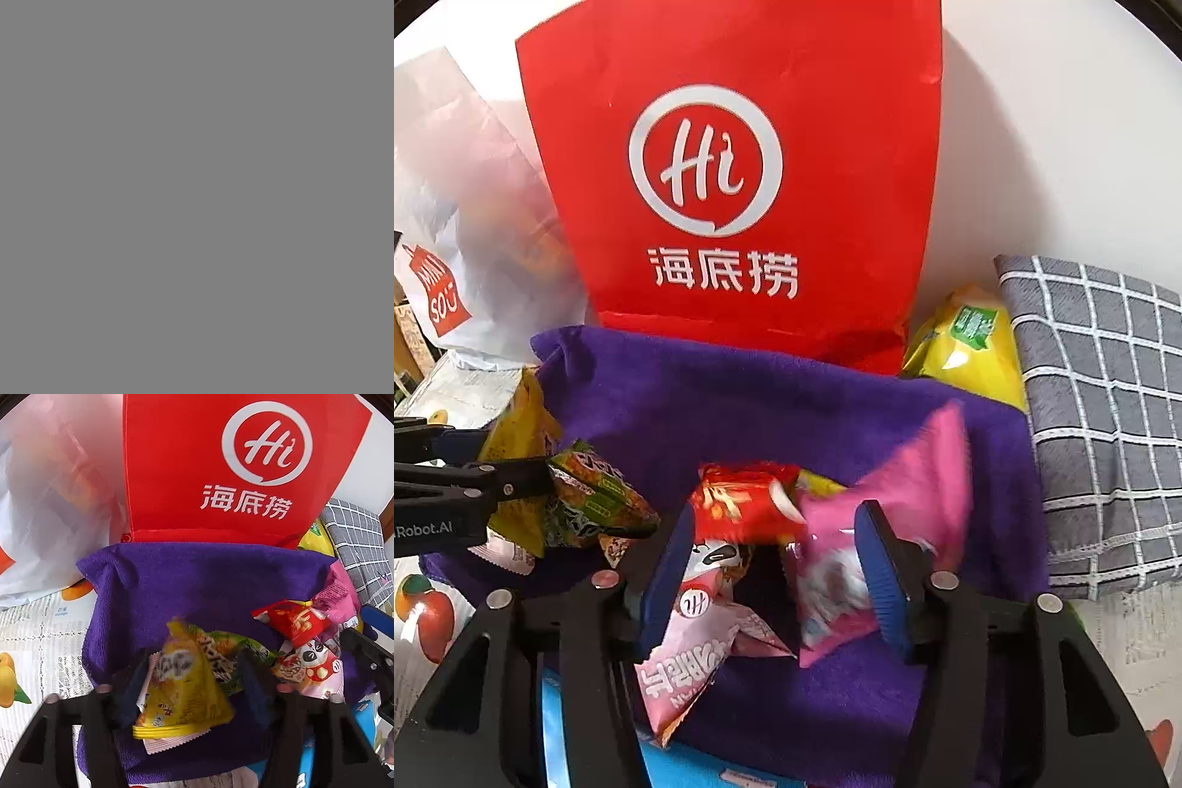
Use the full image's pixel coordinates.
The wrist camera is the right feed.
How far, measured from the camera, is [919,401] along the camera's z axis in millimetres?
209

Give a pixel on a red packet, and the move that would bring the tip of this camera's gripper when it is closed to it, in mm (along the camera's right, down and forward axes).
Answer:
(742, 496), offset (-16, 1, 30)

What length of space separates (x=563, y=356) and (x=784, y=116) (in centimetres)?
22.3

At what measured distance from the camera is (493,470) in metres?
0.115

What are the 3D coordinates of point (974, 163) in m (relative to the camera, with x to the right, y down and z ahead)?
(0.136, -0.168, 0.209)

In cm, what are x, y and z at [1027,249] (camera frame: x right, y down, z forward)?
(19.3, -11.8, 23.9)

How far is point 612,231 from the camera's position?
0.196 m

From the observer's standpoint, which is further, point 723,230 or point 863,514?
point 723,230

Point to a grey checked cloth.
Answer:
(1132,424)

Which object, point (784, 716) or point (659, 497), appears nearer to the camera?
point (784, 716)

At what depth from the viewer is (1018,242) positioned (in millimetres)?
239

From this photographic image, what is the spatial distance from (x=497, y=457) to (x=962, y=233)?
0.334 m

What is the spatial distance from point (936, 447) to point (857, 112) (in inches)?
5.82

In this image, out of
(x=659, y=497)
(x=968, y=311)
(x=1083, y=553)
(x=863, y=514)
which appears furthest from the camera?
(x=968, y=311)

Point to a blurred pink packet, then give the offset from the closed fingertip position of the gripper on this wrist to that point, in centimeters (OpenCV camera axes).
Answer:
(889, 485), offset (4.3, -0.8, 1.3)

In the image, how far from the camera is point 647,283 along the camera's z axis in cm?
22.3

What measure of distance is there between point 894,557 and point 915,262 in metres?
0.146

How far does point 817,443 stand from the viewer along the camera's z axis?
0.218 metres

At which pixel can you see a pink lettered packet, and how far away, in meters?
(694, 654), 0.102 meters

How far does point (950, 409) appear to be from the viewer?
0.531ft

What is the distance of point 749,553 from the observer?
5.88 inches

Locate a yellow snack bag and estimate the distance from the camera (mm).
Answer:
(968, 345), 218 mm
